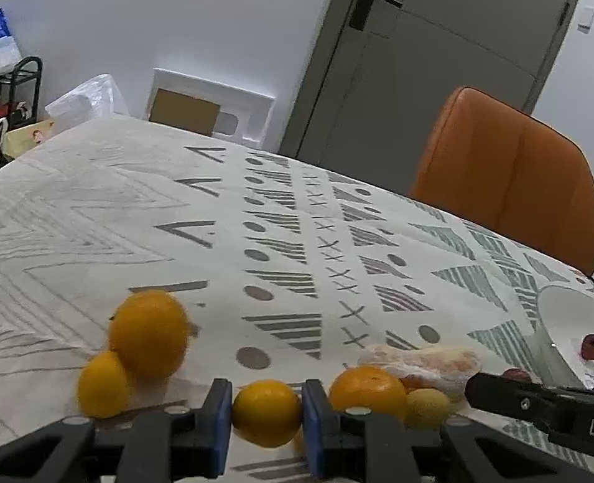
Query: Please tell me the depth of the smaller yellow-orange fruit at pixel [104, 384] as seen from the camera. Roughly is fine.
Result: 171 millimetres
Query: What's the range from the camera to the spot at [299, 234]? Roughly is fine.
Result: 379 millimetres
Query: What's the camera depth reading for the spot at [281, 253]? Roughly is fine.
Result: 338 millimetres
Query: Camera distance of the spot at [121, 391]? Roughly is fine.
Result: 175 millimetres
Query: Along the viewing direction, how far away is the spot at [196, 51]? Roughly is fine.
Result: 1568 millimetres
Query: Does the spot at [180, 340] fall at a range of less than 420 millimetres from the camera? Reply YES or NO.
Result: YES
